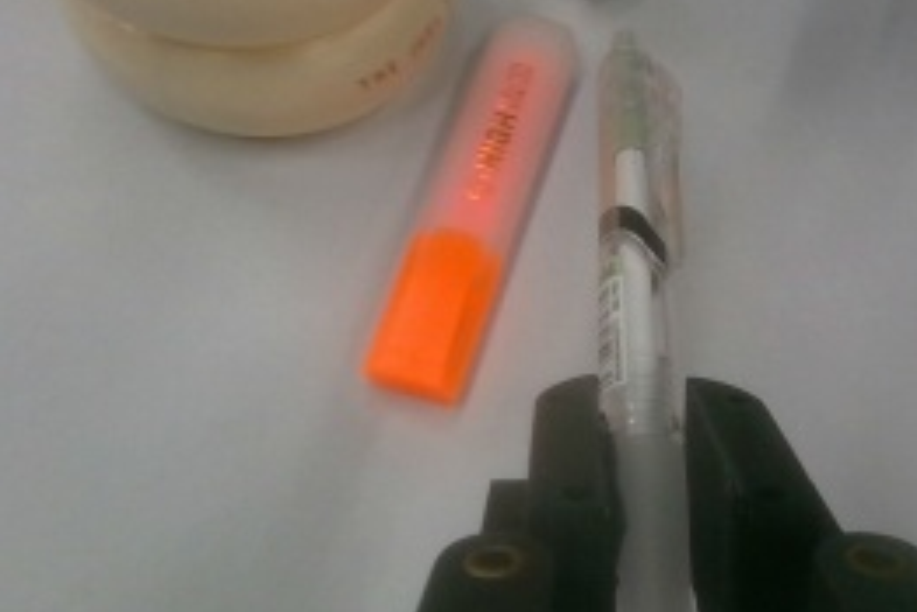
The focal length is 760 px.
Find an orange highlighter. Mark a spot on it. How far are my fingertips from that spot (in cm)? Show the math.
Where the fingertips would meet: at (639, 438), depth: about 11.2 cm
Orange highlighter: at (481, 204), depth: about 19.6 cm
Ahead = object depth - fingertip depth = 19.6 - 11.2 = 8.4 cm
Right of the fingertips: about -3.3 cm
Down from the fingertips: about -5.5 cm
Total distance = sqrt(ahead^2 + right^2 + down^2) = sqrt(8.4^2 + (-3.3)^2 + (-5.5)^2) = 10.6 cm
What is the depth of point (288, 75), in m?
0.18
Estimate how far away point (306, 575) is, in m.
0.17
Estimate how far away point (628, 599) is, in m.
0.09
